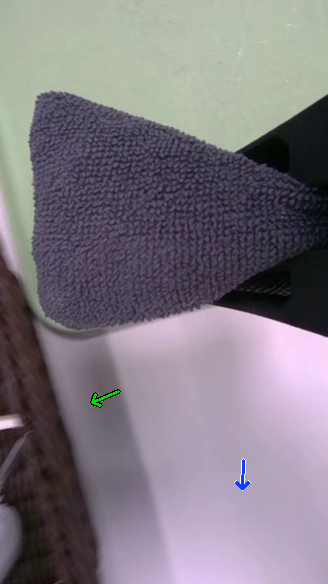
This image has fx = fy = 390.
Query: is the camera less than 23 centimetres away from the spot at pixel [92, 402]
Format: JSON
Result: {"result": false}
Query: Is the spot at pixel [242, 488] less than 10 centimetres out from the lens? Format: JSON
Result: {"result": false}
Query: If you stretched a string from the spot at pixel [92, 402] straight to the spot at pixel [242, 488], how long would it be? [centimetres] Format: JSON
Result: {"result_cm": 12.8}
